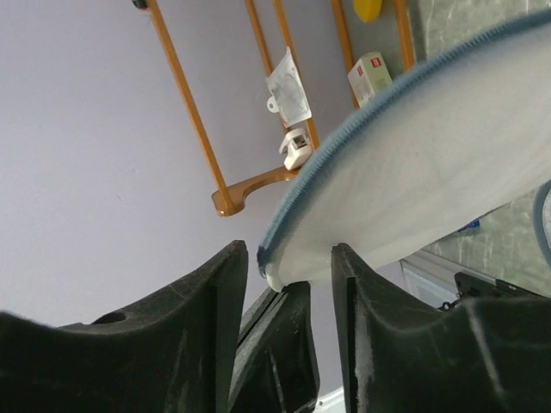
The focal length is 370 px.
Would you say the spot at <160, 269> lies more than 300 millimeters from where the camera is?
Yep.
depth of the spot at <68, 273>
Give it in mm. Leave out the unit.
655
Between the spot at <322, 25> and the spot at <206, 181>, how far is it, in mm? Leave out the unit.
332
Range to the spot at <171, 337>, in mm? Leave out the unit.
66
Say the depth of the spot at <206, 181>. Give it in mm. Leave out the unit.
674
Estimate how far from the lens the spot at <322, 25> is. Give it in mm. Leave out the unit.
618
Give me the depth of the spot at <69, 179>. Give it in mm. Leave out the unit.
634
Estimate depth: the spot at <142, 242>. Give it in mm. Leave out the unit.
669
